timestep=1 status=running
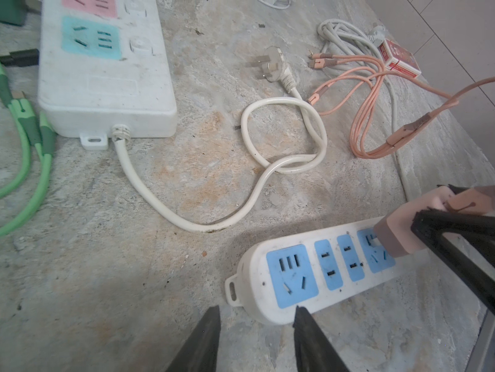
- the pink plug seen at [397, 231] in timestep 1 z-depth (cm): 14.0
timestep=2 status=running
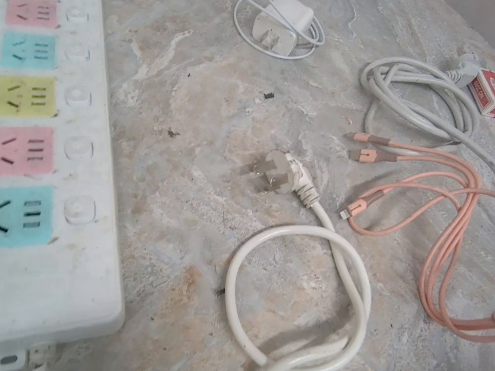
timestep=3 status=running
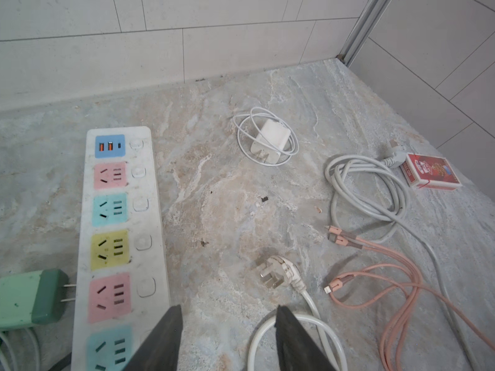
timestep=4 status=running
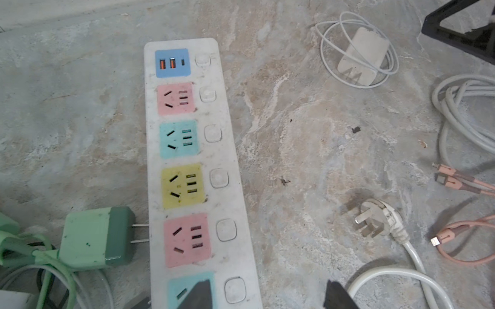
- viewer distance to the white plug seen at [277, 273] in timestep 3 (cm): 23.6
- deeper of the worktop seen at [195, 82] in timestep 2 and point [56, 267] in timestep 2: worktop seen at [195, 82] in timestep 2
